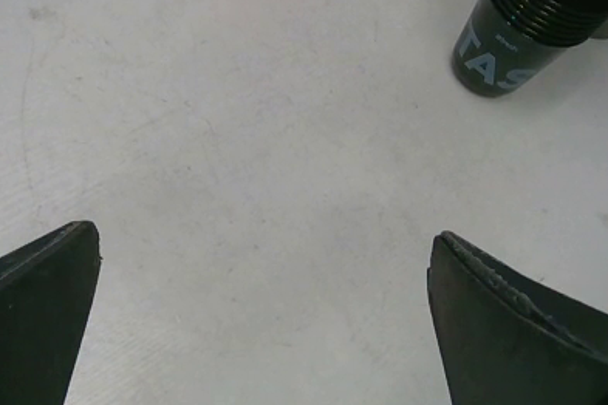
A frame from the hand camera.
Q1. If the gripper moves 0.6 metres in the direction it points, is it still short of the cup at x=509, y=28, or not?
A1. No.

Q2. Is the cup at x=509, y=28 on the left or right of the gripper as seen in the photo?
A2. Right.

